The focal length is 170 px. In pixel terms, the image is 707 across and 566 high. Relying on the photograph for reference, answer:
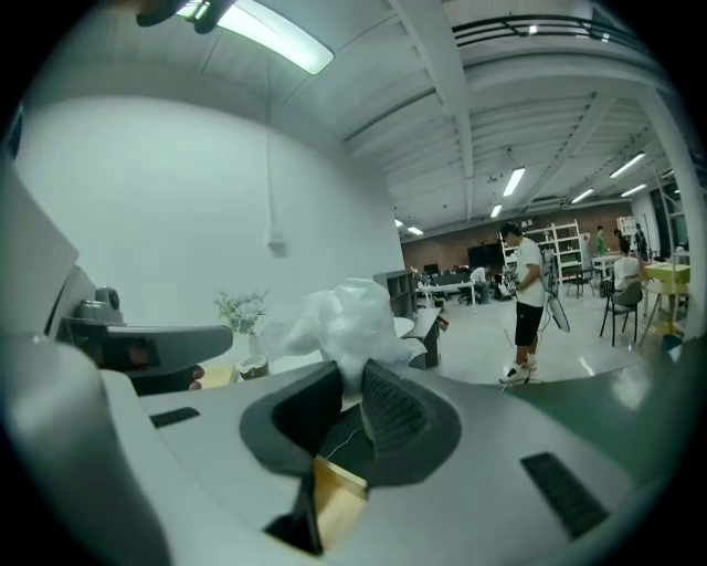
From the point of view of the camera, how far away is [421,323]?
1.69 metres

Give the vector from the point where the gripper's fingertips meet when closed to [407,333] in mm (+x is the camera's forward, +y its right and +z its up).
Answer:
(628, 262, -190)

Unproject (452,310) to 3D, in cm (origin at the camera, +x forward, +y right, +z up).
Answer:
(383.2, 254.0, -73.7)

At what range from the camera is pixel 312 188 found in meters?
1.14

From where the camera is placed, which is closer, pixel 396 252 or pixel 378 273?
pixel 378 273

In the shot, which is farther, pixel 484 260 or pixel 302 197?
pixel 484 260

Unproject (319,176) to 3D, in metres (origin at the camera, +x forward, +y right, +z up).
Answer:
(1.223, -0.264, 0.856)

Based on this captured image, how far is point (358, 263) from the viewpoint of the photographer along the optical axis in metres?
1.49

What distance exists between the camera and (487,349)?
1.81 meters

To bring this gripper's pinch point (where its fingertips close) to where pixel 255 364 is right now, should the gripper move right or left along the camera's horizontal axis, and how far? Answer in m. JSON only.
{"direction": "left", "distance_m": 0.305}

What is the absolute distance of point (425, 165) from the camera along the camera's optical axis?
2.21m

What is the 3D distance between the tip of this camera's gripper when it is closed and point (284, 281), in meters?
0.88

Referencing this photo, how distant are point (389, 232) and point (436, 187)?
187.1 centimetres

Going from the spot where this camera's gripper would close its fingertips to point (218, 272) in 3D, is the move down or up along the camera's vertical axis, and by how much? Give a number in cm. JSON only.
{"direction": "up", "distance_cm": 9.1}

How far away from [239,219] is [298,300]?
54.8 cm

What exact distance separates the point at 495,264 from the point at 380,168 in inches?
171.17

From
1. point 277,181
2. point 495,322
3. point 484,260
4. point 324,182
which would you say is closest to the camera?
point 277,181

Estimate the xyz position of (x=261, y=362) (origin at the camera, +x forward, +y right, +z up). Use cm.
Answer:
(48.0, -29.9, -26.7)

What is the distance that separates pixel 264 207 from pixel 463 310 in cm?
441.7

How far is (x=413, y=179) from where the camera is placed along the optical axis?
261.6cm

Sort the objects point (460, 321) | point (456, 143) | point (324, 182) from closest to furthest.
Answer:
point (324, 182) → point (456, 143) → point (460, 321)

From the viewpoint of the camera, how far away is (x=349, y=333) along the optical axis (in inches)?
4.15

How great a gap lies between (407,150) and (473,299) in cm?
345.2

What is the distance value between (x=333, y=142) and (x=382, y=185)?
1033 millimetres

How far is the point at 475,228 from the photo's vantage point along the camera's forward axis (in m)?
4.18

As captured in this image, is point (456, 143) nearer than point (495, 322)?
Yes

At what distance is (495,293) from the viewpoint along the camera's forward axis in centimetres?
389.6
